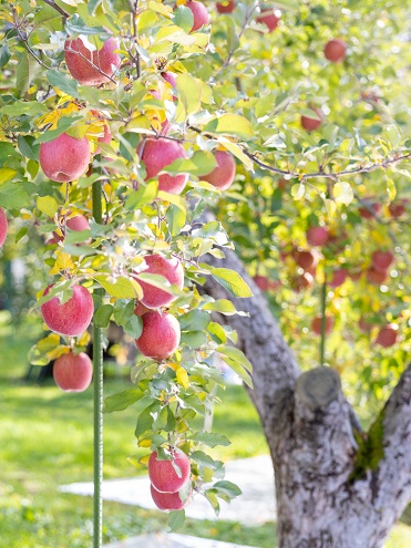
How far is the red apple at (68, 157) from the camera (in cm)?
134.9
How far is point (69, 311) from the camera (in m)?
1.44
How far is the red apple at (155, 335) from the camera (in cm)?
151.3
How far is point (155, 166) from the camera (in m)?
1.29
